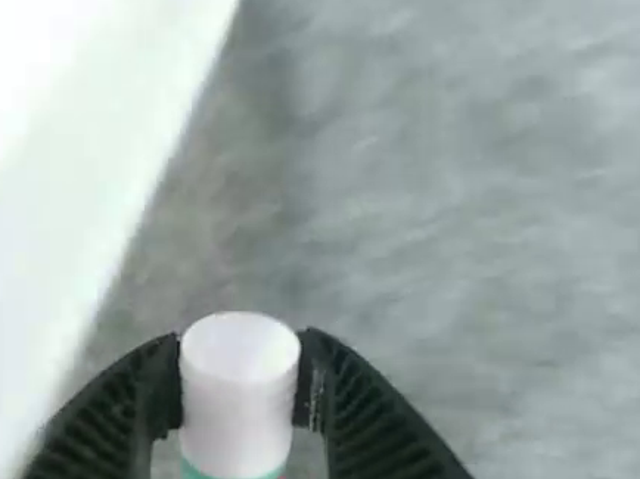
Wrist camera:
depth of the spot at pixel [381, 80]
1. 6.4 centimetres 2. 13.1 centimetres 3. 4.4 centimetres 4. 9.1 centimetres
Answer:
2
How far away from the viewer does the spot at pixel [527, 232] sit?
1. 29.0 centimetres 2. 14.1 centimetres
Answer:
2
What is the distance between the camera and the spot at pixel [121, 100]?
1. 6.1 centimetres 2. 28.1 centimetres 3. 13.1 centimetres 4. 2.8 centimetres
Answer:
3
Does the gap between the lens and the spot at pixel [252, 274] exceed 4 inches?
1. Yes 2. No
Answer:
1
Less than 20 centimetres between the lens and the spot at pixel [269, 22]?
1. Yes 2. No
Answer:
1
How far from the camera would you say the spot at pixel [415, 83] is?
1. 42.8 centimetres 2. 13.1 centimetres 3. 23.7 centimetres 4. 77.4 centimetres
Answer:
2
